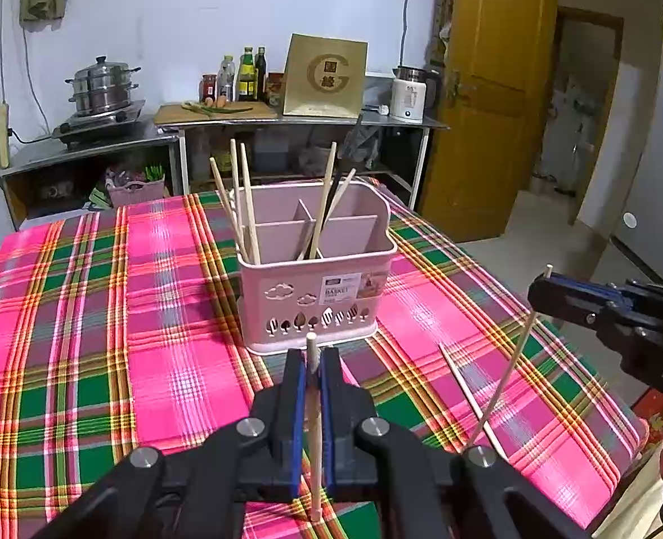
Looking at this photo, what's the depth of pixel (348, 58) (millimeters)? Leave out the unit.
1089
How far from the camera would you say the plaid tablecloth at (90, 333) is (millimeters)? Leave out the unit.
321
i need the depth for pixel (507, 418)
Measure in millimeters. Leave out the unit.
299
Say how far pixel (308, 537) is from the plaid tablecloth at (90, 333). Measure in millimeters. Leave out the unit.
312
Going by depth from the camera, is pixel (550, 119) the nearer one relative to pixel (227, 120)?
No.
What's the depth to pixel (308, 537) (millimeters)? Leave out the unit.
200
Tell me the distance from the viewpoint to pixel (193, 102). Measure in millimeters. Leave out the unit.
1244
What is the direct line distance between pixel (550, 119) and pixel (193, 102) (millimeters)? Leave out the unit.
3461
